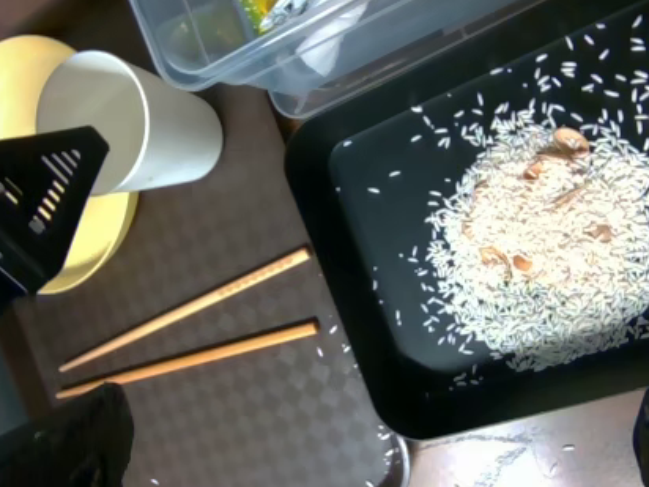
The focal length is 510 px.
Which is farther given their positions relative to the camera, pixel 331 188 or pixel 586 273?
pixel 331 188

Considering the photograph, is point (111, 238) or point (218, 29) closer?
point (218, 29)

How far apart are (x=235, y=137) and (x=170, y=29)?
0.341ft

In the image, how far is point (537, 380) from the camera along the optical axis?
27.5cm

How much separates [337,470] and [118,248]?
0.733ft

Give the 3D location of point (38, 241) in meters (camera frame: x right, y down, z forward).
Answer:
(-0.123, -0.001, 0.234)

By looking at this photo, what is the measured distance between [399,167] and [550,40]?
0.11 metres

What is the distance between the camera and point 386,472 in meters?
0.33

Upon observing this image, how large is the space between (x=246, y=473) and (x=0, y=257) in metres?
0.23

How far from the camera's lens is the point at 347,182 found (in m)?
0.32

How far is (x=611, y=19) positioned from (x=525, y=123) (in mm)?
67

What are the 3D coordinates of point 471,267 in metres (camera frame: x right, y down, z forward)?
(0.085, 0.014, 0.289)

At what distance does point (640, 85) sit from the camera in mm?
245

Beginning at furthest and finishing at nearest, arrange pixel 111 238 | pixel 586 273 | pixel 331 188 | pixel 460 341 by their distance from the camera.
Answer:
pixel 111 238, pixel 331 188, pixel 460 341, pixel 586 273

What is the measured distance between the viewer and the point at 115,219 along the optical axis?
38.8 cm

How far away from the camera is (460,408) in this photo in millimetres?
289

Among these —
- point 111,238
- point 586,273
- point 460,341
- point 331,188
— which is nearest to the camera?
point 586,273

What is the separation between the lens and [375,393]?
0.972ft

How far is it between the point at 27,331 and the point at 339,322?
10.91 inches

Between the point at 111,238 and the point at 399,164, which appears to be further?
the point at 111,238

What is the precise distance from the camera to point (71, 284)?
0.39m

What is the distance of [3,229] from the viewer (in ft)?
0.73

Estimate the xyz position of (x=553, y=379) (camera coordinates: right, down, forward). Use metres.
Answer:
(0.127, 0.075, 0.270)
